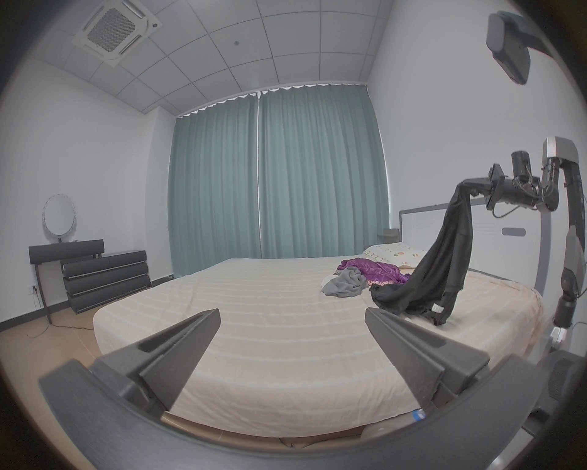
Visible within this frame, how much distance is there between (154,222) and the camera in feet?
6.338

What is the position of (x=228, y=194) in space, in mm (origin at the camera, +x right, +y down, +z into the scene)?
(-889, -553, 2039)

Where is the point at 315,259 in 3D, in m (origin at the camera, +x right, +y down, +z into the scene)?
(0.218, 0.247, 1.565)

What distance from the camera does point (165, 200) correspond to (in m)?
2.133

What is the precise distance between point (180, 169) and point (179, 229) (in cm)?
98.4

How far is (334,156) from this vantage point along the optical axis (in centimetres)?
188.0

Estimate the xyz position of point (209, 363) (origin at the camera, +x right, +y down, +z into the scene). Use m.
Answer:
(-0.213, 0.328, 0.305)

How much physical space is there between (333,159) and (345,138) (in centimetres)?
37.1

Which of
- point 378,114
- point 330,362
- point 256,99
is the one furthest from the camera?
point 256,99

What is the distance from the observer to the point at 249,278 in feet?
3.374

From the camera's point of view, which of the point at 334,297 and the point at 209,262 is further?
the point at 209,262

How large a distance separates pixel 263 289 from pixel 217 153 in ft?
7.053

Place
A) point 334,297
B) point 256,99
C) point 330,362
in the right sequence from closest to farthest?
point 330,362, point 334,297, point 256,99

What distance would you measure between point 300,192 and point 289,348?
5.841 ft

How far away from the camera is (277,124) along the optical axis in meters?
1.928

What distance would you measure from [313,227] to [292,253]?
1.375ft

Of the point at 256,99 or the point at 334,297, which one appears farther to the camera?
the point at 256,99

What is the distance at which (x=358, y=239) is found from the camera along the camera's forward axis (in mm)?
1919

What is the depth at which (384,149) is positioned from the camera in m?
1.770

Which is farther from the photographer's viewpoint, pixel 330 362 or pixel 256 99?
pixel 256 99

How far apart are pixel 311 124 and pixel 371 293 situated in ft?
7.103

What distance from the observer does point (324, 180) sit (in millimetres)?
1908

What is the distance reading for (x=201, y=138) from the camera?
2.060 m
